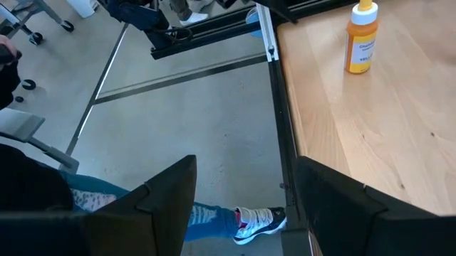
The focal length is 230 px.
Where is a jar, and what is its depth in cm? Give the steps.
Position in the image: (363, 35)
Endpoints: (347, 34), (375, 38)
Apparent size = √((375 - 347)² + (38 - 34)²) = 28 px
Physical size ≈ 3.5 cm
Depth = focal length × physical size / apparent size = 230 × 3.5 / 28 = 28.8 cm
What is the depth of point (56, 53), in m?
3.199
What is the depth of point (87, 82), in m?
2.447
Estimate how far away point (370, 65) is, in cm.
34.5
